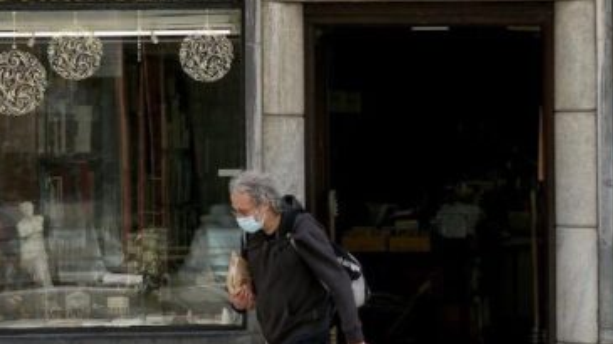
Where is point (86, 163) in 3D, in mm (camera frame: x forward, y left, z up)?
(10534, 1249, 49)

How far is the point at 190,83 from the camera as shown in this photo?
410 inches

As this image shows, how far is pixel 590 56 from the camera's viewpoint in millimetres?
9996

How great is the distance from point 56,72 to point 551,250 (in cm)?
296

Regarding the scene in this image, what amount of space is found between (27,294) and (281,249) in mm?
2080

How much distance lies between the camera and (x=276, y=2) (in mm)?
10084

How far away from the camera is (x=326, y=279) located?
892 centimetres

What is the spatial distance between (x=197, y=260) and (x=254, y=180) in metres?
1.55

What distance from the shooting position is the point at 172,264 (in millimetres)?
10514

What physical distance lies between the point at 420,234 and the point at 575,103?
3.29m

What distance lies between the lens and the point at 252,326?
1012 centimetres

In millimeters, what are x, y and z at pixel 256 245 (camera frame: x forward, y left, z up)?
(9171, 250, -367)

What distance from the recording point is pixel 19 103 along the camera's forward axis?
34.4 ft

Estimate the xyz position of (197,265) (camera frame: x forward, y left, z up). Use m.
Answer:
(10.51, 0.62, -0.53)

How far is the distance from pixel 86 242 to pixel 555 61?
2.86 meters

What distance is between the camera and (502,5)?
10.1 m

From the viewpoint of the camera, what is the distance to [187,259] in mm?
10516

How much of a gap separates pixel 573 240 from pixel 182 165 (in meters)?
2.26
